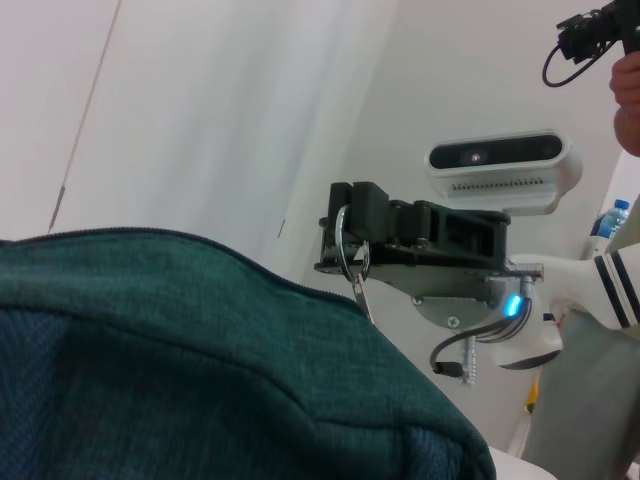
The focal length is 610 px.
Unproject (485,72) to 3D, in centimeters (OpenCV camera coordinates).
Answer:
(38.6, -38.1, 137.5)

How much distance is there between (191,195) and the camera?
76.9cm

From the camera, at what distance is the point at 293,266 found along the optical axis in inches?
51.74

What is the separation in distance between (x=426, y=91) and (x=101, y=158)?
969 millimetres

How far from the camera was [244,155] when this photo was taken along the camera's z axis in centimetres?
87.5

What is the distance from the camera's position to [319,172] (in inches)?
49.42

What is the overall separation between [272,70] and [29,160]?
43.9 cm

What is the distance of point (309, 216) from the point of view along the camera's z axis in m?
1.296

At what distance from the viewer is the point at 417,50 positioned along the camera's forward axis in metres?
1.383

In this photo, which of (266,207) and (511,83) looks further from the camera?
(511,83)

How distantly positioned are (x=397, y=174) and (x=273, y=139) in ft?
1.701

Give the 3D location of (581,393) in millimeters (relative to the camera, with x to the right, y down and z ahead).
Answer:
(409, 231, 939)

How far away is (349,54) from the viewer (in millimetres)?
1165

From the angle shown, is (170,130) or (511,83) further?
(511,83)

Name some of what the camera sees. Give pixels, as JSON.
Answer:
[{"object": "ring-pull", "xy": [345, 255]}, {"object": "bag", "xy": [201, 361]}]

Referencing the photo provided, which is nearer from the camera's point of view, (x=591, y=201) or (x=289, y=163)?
(x=289, y=163)

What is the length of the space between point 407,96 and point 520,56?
25.9 centimetres

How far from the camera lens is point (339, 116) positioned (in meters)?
1.247
